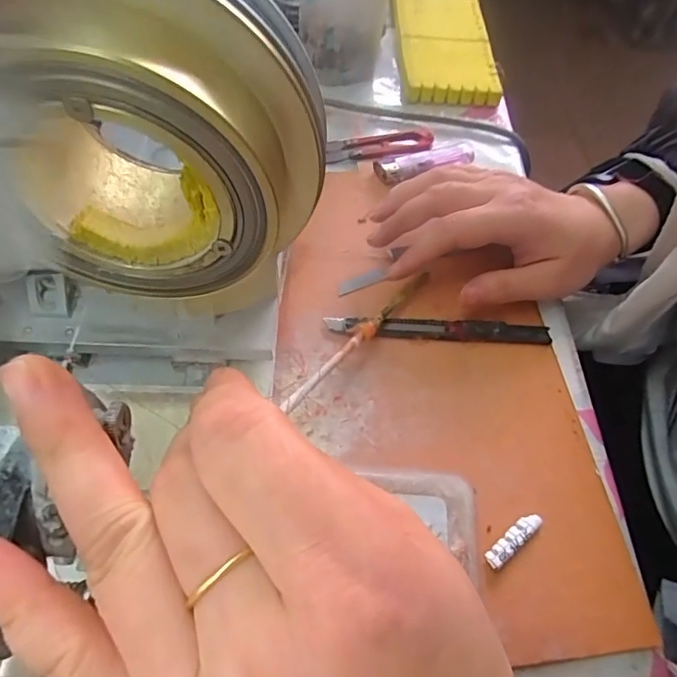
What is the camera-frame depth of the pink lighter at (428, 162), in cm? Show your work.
Edges: (375, 174), (474, 151)
True size across the view ≈ 7.6 cm
Size in the image = √((474 - 375)² + (174 - 151)²) = 102 px
Focal length ≈ 510 px
Distance = focal length × true size / size in the image = 510 × 7.6 / 102 = 38.0 cm
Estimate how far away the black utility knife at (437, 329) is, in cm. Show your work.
Edges: (324, 325), (550, 334)
True size across the view ≈ 13.8 cm
Size in the image = √((550 - 324)² + (334 - 325)²) = 226 px
Distance = focal length × true size / size in the image = 510 × 13.8 / 226 = 31.1 cm
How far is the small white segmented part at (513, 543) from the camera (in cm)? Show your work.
Edges: (538, 515), (488, 566)
True size across the view ≈ 3.5 cm
Size in the image = √((538 - 488)² + (566 - 515)²) = 71 px
Distance = focal length × true size / size in the image = 510 × 3.5 / 71 = 25.1 cm
